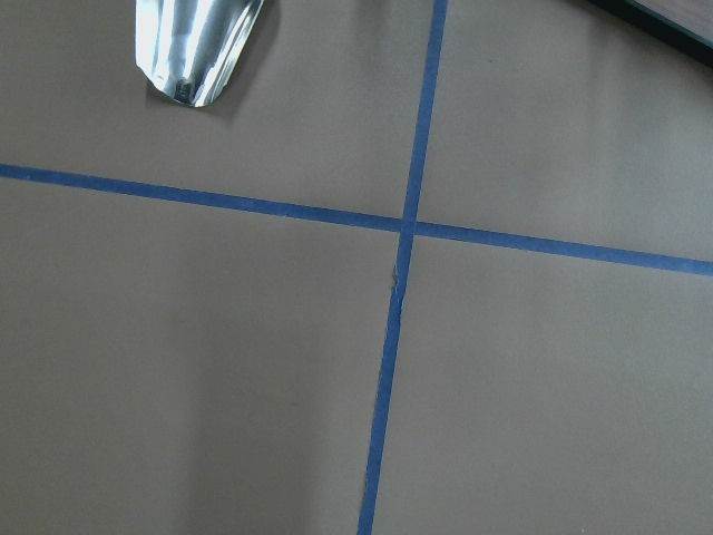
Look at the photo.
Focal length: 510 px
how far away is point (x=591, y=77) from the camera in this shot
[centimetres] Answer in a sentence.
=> The estimated depth of point (x=591, y=77) from the camera is 38.0cm.
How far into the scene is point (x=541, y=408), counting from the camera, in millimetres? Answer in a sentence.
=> From where the picture was taken, point (x=541, y=408) is about 365mm away.
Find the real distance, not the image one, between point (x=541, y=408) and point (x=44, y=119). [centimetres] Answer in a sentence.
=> The 3D distance between point (x=541, y=408) and point (x=44, y=119) comes to 42.5cm.
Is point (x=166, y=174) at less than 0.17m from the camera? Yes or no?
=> no
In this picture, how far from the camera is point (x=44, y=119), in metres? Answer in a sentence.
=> The range from the camera to point (x=44, y=119) is 0.389m.
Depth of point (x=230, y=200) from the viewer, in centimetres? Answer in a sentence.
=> Point (x=230, y=200) has a depth from the camera of 38.1cm.
